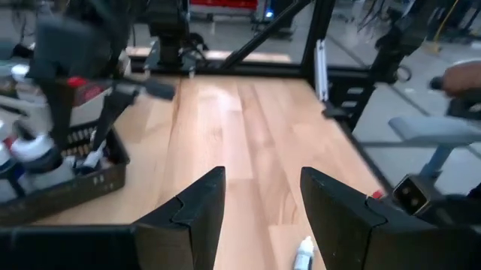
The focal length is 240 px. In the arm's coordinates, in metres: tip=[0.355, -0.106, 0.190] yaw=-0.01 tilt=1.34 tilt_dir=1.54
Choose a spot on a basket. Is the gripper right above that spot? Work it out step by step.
Basket: at (49, 201)
Spot straight below the gripper: below the picture
Gap right in the picture ≈ -0.209 m
Gap up in the picture ≈ 0.102 m
Picture right, in the arm's axes = (cos(yaw), sin(yaw)) = (cos(-0.01), sin(-0.01)) = (1.000, -0.010)
Picture up, in the arm's axes = (-sin(yaw), cos(yaw)) = (0.010, 1.000)
Move = gap right * picture right + gap up * picture up = -0.209 * (1.000, -0.010) + 0.102 * (0.010, 1.000) = (-0.208, 0.104) m
Target = tip + move = (0.355, -0.106) + (-0.208, 0.104) = (0.147, -0.002) m
Length of the move = sqrt((-0.208)^2 + 0.104^2) = 0.233 m
Lined up (within 0.02 m)? 0.233 >= 0.02, so no
